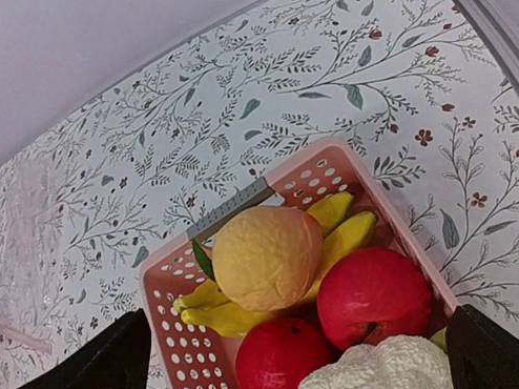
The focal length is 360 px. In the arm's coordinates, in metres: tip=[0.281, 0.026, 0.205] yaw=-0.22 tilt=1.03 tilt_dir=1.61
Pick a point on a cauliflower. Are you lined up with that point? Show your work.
Cauliflower: at (405, 369)
Going straight down, the gripper lands at: (384, 331)
Gap right in the image ~ 0.018 m
Gap up in the image ~ -0.022 m
Image right, in the arm's axes = (cos(yaw), sin(yaw)) = (cos(-0.22), sin(-0.22)) = (0.976, -0.218)
Image up, in the arm's axes = (-sin(yaw), cos(yaw)) = (0.218, 0.976)
Move = gap right * image right + gap up * image up = 0.018 * (0.976, -0.218) + (-0.022) * (0.218, 0.976) = (0.013, -0.025) m
Goal = tip + move = (0.281, 0.026) + (0.013, -0.025) = (0.294, 0.001) m
Distance to move = sqrt(0.013**2 + (-0.025)**2) = 0.028 m
Lined up (within 0.02 m)? 0.028 >= 0.02, so no
